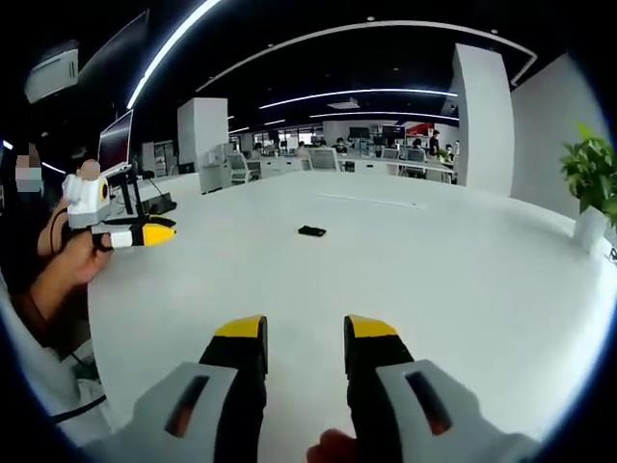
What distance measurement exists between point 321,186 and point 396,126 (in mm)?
4275

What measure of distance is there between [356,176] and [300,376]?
0.898 meters

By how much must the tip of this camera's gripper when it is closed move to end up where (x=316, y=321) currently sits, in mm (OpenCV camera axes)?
(-3, 22, 35)

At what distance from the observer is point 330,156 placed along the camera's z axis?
2.337 meters

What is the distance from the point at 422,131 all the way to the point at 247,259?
593.3 centimetres

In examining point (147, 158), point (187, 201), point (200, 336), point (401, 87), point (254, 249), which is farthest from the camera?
point (147, 158)

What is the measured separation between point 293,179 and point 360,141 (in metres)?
4.266

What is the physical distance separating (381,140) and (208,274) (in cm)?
471.0

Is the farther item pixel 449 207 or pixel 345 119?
pixel 345 119

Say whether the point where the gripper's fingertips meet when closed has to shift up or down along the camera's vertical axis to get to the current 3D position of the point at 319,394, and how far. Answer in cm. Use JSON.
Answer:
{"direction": "down", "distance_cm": 4.9}

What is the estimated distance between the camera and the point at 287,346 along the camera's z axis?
0.138 metres

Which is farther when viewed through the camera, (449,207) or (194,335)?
(449,207)

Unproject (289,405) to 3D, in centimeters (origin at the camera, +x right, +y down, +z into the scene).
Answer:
(-1.1, 10.8, 9.2)

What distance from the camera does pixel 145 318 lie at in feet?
0.486

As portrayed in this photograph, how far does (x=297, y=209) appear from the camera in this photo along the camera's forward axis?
0.452 meters

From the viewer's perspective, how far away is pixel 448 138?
13.444 ft

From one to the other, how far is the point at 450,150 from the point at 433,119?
4.797 ft

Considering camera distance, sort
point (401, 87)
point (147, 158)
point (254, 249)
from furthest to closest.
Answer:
point (147, 158)
point (401, 87)
point (254, 249)

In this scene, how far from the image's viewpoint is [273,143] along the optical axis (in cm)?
494.0

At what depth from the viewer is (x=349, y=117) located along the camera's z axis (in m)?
4.825

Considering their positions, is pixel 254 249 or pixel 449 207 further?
pixel 449 207

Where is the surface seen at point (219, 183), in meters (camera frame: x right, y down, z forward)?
(-2.060, -1.113, 4.377)

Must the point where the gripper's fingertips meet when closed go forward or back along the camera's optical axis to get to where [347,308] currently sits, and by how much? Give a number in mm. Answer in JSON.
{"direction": "forward", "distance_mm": 47}

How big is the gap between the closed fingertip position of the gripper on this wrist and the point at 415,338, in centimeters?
8.2

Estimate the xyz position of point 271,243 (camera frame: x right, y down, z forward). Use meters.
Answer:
(-0.054, 0.018, 0.303)

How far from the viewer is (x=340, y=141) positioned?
4738 millimetres

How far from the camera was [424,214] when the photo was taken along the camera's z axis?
0.396 m
